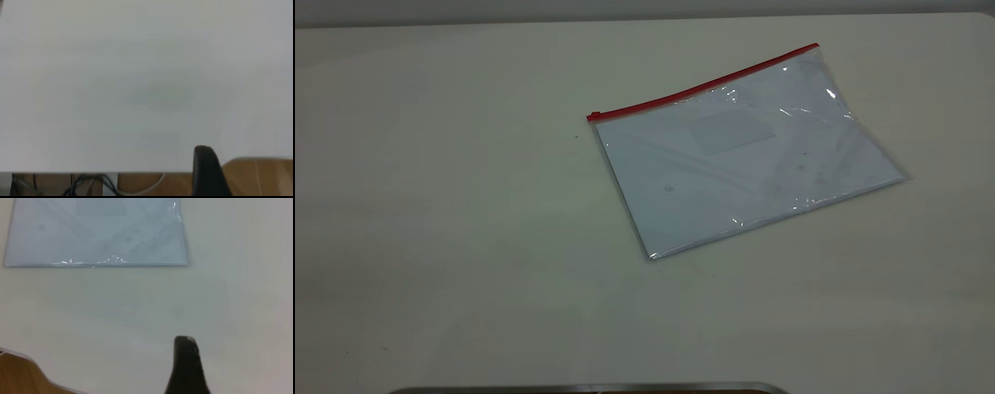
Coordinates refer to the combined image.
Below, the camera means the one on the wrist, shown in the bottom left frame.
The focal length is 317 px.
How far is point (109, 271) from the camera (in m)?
0.54
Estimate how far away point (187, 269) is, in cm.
55.6
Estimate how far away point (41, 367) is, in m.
0.45
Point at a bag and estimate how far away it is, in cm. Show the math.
Position in the image: (98, 218)
Opposite edges: (10, 217), (181, 214)
Apparent span = sqrt((181 - 10)^2 + (217 - 214)^2) = 171 px
True span: about 32.0 cm
Depth = focal length * true span / apparent span = 317 * 32.0 / 171 = 59.3 cm
